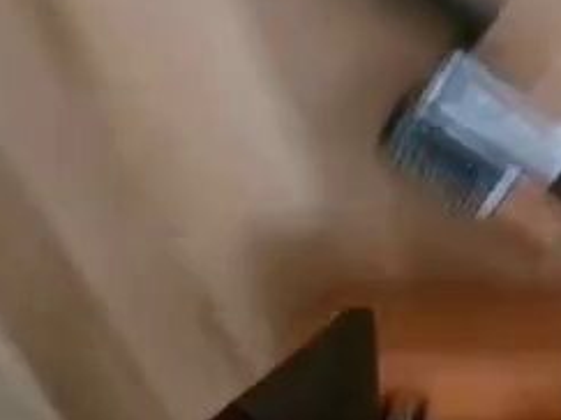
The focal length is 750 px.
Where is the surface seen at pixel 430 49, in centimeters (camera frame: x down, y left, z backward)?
(-3.8, -3.6, -17.3)

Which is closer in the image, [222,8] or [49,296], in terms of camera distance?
[222,8]

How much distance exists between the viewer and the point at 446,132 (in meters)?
0.180

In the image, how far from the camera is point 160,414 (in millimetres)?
266

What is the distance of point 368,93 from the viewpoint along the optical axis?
0.184m

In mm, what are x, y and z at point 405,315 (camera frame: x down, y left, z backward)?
(29, -35, -206)

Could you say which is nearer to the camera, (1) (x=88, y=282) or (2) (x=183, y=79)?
(2) (x=183, y=79)

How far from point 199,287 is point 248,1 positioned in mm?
89

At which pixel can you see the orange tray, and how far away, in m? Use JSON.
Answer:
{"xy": [502, 368], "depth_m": 0.189}

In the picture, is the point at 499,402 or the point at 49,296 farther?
the point at 49,296

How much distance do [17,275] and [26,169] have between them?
0.134 feet

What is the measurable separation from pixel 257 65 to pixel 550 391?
0.115 m

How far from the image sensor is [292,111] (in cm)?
19.4

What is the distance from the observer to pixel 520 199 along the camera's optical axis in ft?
0.598

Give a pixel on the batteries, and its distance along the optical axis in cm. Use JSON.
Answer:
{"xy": [479, 141], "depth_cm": 17.8}

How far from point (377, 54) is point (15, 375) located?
18.0 cm

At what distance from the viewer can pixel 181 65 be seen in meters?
0.199

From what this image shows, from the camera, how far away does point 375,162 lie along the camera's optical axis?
7.58 inches

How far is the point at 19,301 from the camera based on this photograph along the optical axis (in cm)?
26.2
